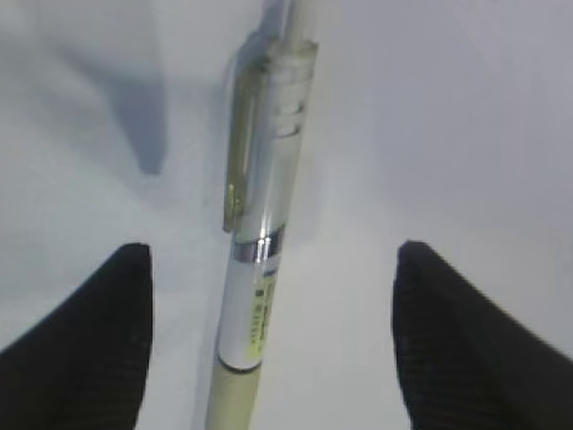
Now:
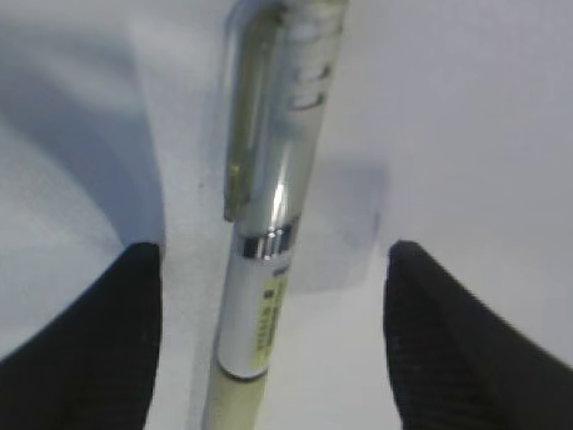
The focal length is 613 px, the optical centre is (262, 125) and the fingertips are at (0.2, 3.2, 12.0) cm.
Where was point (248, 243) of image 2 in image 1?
[242, 249]
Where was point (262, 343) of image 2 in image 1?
[255, 337]
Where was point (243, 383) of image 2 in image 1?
[239, 374]
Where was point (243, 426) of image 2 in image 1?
[241, 416]
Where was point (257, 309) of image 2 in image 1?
[250, 306]
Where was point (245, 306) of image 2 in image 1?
[240, 304]
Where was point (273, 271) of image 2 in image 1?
[263, 273]
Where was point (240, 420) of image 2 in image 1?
[238, 410]
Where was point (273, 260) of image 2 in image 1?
[263, 263]
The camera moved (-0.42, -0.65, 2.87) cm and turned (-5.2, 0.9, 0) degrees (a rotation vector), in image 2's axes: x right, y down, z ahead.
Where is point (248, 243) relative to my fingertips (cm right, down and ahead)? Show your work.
Match in image 1: (242, 249)
Lens distortion: small
With the camera's turn undone = (242, 249) rotated by (5.2, -0.9, 0) degrees = (233, 192)
Disparity in y = 192 - 243 = -51 px
Pixels from centre = 192 - 125 = 67 px
Depth = (focal length × move down - pixels from centre × move ahead) / disparity = (613 × (-0.65) - 67 × 2.87) / (-51) = (-398.45 - 192.29) / (-51) = -590.74 / (-51) = 11.6 cm
Right of the camera = (x - centre x) × depth / focal length = (248 - 262) × 11.6 / 613 = -0.3 cm
Down from the camera = (y - centre y) × depth / focal length = (243 - 125) × 11.6 / 613 = 2.2 cm
From the fingertips = (right, down, depth) - fingertips = (-0.3, 2.2, 11.6) - (0.2, 3.2, 12.0) = (-0.5, -1.0, -0.4) cm
Would closing now pinch that exact spot? maybe
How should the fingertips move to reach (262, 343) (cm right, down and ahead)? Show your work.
Match in image 1: (255, 337)
Lens distortion: small
With the camera's turn undone = (255, 337) rotated by (5.2, -0.9, 0) degrees = (246, 276)
Disparity in y = 276 - 343 = -67 px
Pixels from centre = 276 - 125 = 151 px
Depth = (focal length × move down - pixels from centre × move ahead) / disparity = (613 × (-0.65) - 151 × 2.87) / (-67) = (-398.45 - 433.37) / (-67) = -831.82 / (-67) = 12.4 cm
Right of the camera = (x - centre x) × depth / focal length = (262 - 262) × 12.4 / 613 = 0.0 cm
Down from the camera = (y - centre y) × depth / focal length = (343 - 125) × 12.4 / 613 = 4.4 cm
From the fingertips = (right, down, depth) - fingertips = (0.0, 4.4, 12.4) - (0.2, 3.2, 12.0) = (-0.2, 1.2, 0.4) cm
Would closing now pinch that exact spot? maybe
